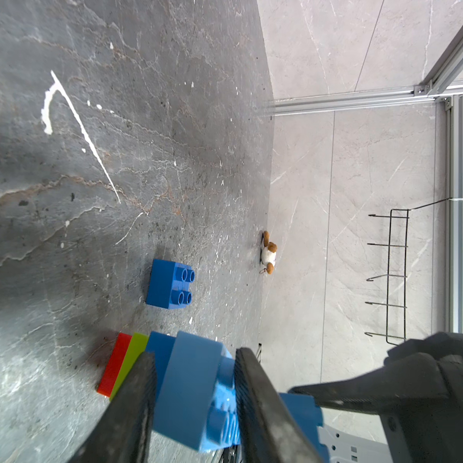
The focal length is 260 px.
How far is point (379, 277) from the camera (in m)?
0.717
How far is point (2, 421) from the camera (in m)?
0.100
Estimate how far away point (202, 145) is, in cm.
27.2
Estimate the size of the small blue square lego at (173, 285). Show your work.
Physical span ≈ 3.3 cm
Edges: (149, 281), (189, 288)
Span in pixels = √((189 − 149)² + (288 − 281)²) = 41 px
